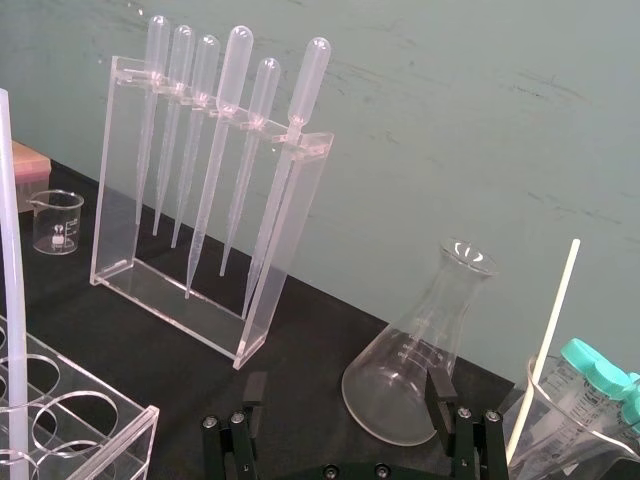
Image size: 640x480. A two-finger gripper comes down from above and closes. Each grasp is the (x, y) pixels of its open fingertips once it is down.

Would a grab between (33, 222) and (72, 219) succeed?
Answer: No

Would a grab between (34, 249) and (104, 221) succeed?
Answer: Yes

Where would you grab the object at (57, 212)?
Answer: [[14, 225], [94, 228]]

